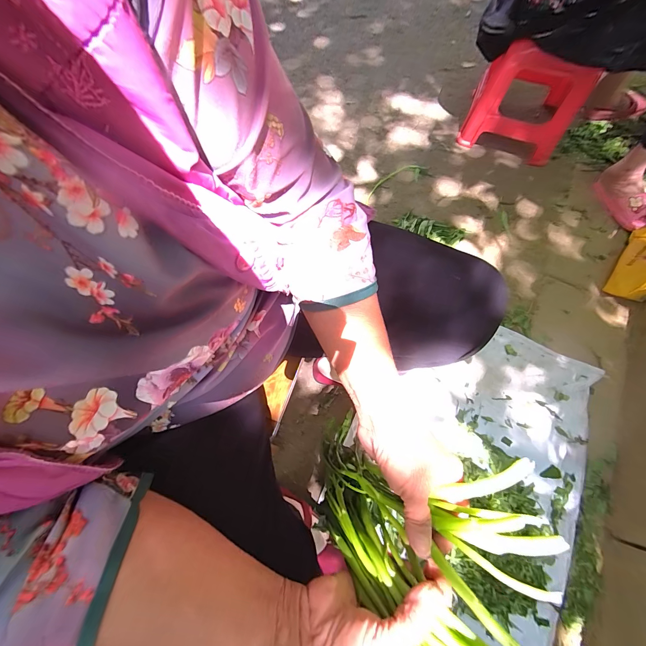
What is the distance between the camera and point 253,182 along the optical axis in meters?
0.189

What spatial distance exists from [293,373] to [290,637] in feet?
0.945

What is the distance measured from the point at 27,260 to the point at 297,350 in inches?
13.17

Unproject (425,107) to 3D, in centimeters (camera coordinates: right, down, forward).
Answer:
(37.6, -78.9, 110.4)

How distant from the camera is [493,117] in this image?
957mm

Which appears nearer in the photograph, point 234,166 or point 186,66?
point 186,66

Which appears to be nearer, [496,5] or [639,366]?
[639,366]

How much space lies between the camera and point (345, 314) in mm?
253

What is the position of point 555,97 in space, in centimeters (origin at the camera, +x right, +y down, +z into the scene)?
(81.8, -79.4, 106.0)

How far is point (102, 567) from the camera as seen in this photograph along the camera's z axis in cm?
19.8

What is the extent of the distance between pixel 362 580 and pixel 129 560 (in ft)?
0.597

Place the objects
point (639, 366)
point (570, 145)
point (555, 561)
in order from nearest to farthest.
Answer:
point (555, 561), point (639, 366), point (570, 145)

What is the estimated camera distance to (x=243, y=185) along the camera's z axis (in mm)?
188

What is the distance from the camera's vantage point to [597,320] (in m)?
0.796

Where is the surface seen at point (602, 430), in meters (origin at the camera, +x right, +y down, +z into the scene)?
(0.647, 0.249, 0.697)

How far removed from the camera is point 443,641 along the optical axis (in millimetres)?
211

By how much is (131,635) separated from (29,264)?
23.7cm

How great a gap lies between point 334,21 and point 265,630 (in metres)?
1.874

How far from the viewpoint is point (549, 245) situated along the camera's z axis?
0.890m

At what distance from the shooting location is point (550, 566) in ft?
1.944

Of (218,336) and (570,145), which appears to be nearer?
(218,336)

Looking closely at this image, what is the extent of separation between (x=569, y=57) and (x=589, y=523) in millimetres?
1069

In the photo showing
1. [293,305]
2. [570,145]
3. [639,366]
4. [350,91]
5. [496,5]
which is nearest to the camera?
[293,305]
